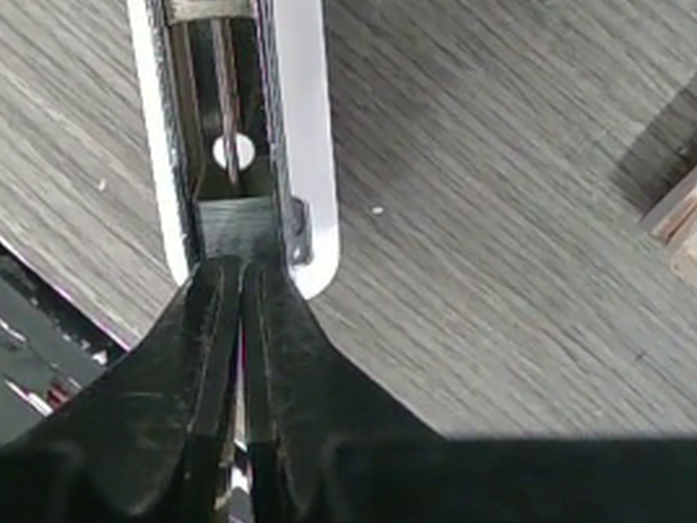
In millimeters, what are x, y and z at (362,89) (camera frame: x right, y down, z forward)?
(2, -31, 181)

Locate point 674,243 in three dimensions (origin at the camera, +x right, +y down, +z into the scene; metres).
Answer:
(0.056, -0.004, 0.181)

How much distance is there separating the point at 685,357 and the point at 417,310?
0.049m

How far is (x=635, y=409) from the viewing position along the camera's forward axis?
19.9 centimetres

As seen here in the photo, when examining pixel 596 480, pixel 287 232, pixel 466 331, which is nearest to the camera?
pixel 596 480

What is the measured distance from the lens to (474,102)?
0.591 ft

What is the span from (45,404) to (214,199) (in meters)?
0.090

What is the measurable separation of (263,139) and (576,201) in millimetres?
66

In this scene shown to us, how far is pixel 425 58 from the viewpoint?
178 mm

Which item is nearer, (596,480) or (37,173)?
(596,480)

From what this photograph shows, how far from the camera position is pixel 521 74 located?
17.7 cm

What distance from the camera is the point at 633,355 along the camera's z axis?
7.68 inches

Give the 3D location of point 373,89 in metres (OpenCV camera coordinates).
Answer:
(0.004, -0.031, 0.181)

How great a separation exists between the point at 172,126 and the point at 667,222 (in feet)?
0.288

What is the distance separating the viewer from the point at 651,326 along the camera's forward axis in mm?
193

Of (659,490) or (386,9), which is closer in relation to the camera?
(659,490)

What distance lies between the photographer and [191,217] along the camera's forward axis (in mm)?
147

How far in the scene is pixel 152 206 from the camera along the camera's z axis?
7.66 inches

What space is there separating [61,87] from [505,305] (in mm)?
93

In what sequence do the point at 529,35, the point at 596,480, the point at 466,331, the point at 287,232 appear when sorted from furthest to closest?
the point at 466,331 > the point at 529,35 > the point at 287,232 > the point at 596,480

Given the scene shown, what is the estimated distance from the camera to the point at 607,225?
18.6 cm
